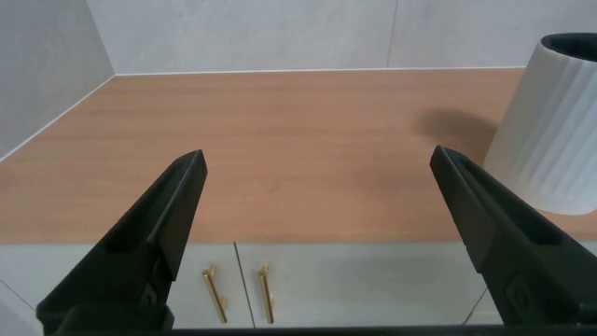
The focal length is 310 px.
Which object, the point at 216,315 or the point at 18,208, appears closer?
the point at 18,208

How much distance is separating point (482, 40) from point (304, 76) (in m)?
0.508

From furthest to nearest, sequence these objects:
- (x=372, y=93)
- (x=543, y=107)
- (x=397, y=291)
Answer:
(x=372, y=93) → (x=397, y=291) → (x=543, y=107)

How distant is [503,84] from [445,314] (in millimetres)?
619

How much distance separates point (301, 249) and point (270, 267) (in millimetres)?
68

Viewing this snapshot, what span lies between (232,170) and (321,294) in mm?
257

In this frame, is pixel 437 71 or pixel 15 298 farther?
pixel 437 71

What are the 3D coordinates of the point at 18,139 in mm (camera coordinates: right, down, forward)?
(-553, -64, 589)

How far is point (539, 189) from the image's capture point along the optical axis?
0.415 metres

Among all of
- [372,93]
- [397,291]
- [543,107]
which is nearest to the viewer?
[543,107]

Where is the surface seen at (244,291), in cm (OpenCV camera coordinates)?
(-8.8, 19.9, 50.2)

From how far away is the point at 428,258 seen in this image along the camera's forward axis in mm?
434

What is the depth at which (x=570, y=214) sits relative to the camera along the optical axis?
0.424 metres

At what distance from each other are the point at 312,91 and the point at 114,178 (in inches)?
19.20

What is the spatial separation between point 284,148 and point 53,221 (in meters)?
0.371

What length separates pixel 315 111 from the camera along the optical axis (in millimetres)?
680

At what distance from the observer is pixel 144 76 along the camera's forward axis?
2.860ft

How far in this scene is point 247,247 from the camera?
1.345 ft

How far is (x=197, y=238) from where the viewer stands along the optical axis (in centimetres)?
40.0

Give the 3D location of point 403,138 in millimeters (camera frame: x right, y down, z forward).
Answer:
(205, -65, 588)

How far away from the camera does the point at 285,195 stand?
46.3 centimetres

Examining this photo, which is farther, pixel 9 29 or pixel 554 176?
pixel 9 29

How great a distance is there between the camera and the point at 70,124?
64.6 cm
